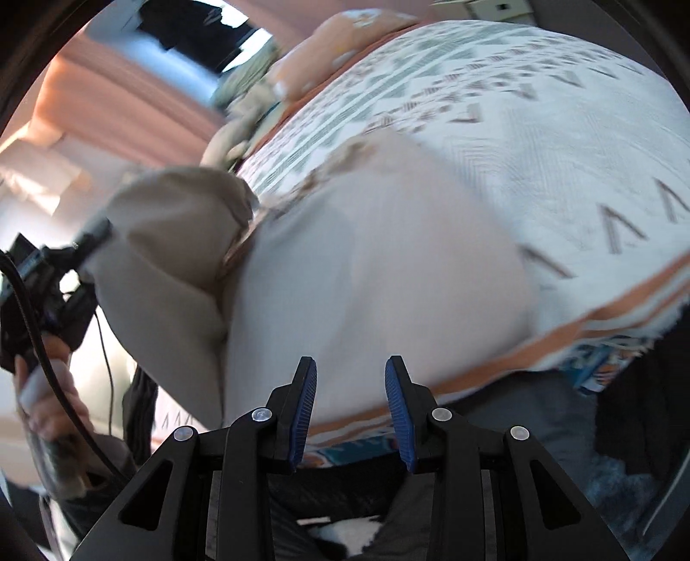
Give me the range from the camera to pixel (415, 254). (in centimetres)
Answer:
18.9 cm
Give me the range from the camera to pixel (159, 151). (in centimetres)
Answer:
129.6 cm
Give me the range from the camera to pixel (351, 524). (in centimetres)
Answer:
38.7 cm
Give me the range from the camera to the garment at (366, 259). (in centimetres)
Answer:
21.5 cm
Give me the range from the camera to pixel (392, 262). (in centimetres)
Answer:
19.9 cm
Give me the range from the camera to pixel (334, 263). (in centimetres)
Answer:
23.5 cm
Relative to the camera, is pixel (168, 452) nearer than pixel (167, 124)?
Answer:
Yes
